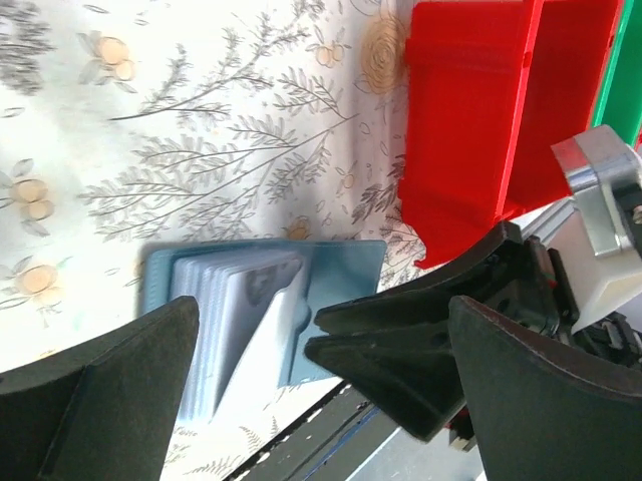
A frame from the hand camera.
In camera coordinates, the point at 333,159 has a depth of 10.2 inches.
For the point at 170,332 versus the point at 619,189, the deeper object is the point at 619,189.
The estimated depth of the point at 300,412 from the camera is 12.9 inches.
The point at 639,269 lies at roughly 6.1 inches from the camera.
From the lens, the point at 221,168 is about 8.3 inches away.
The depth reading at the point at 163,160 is 7.6 inches.
